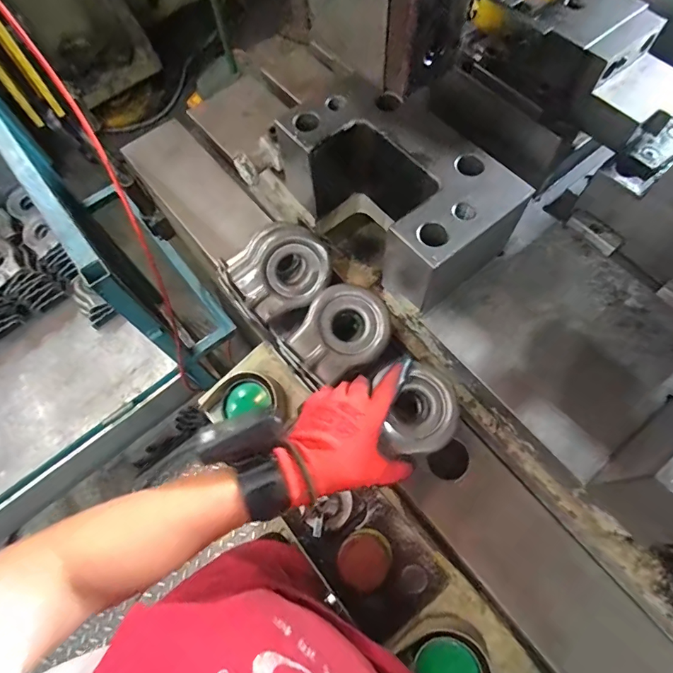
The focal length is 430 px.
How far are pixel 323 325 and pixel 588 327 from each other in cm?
28.0

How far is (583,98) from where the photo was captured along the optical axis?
432 mm

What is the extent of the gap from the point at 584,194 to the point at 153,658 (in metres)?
0.545

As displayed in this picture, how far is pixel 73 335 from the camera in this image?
1.037 m

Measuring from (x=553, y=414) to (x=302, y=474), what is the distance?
249 millimetres

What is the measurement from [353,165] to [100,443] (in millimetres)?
854

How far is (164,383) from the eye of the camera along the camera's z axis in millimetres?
1014

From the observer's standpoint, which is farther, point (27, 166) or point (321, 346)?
point (27, 166)

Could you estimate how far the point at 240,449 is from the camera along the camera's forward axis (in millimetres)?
356

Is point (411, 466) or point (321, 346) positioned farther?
point (321, 346)

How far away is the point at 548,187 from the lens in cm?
52.2

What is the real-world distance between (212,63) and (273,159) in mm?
2158

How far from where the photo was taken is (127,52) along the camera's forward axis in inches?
84.85

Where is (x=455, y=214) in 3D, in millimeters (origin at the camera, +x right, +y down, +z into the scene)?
(109, -111, 394)

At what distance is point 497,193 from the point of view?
0.399 m

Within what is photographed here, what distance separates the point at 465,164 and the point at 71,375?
0.989 m

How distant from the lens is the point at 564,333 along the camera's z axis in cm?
44.7

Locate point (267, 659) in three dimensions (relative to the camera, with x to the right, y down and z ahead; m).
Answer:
(-0.037, 0.174, 0.233)

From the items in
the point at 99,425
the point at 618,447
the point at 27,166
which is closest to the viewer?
the point at 618,447

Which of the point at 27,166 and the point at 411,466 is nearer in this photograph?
the point at 411,466

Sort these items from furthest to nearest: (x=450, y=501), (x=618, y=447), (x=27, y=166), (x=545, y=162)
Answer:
1. (x=27, y=166)
2. (x=450, y=501)
3. (x=545, y=162)
4. (x=618, y=447)

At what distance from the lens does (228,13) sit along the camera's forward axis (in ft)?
6.326

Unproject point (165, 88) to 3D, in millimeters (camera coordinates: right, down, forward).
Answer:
(-907, -1315, 2288)
